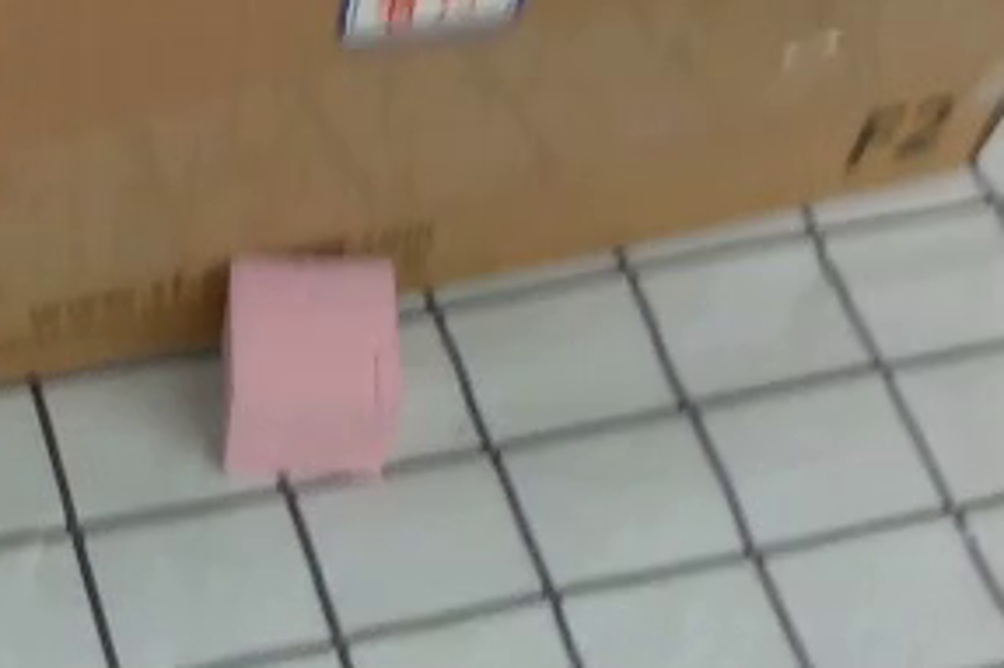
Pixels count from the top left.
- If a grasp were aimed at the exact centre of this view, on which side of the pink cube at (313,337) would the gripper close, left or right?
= right
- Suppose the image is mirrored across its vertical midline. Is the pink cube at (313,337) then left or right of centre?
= right
